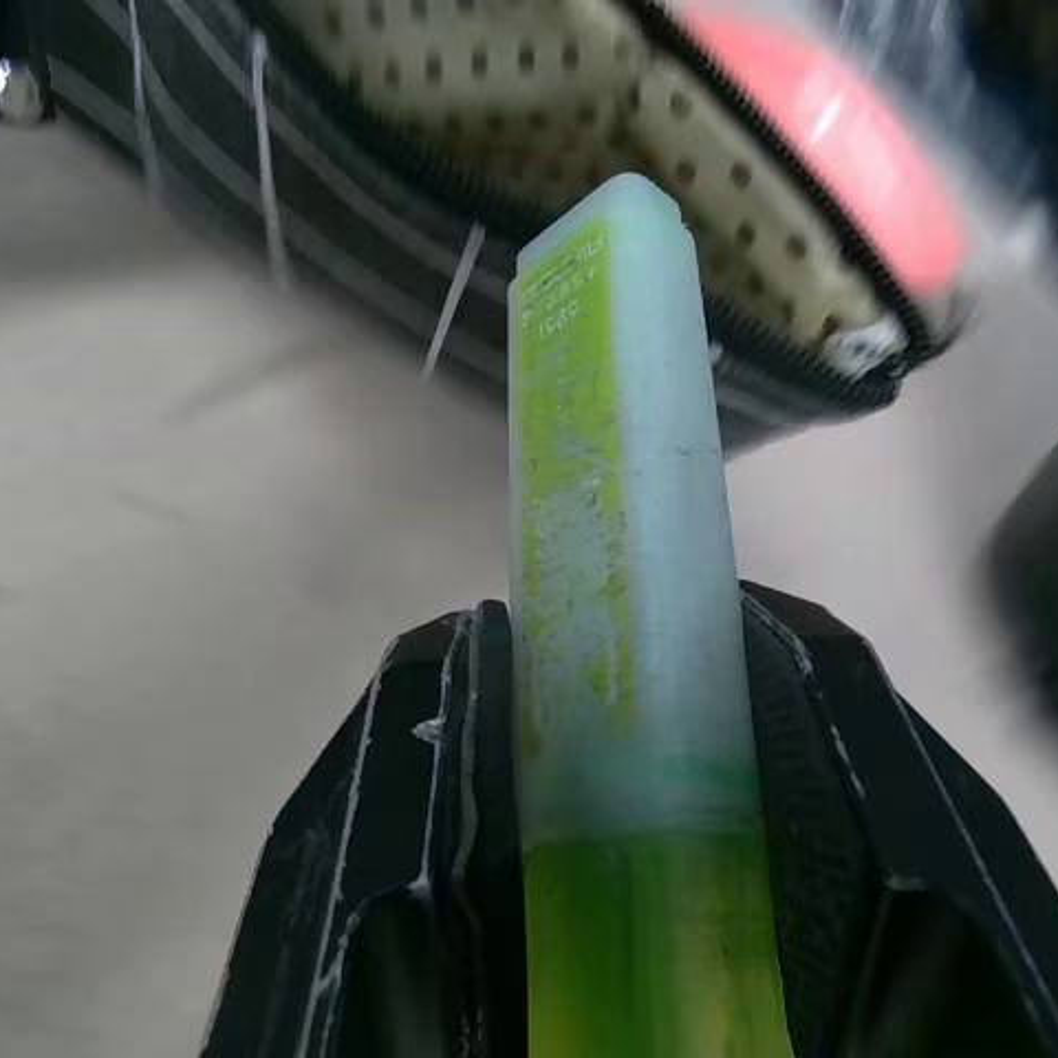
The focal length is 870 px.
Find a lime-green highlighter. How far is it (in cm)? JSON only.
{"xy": [651, 946], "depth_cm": 6.7}
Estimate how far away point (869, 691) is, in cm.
7.0
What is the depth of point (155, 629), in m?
0.174
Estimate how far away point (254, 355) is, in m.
0.222
